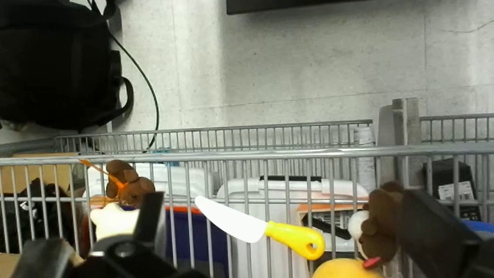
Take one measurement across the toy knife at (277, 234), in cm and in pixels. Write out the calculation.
Physical span: about 12.2 cm
Opposite edges: (202, 212), (324, 248)
Apparent span = sqrt((324 - 202)^2 + (248 - 212)^2) = 127 px
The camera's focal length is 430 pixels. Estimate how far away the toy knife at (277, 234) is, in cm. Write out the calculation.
Distance = focal length * physical span / apparent span = 430 * 12.2 / 127 = 41.3 cm
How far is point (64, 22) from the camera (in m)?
1.008
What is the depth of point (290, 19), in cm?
108.2
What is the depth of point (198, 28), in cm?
115.3
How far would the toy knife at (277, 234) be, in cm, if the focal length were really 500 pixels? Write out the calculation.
Distance = focal length * physical span / apparent span = 500 * 12.2 / 127 = 48.0 cm
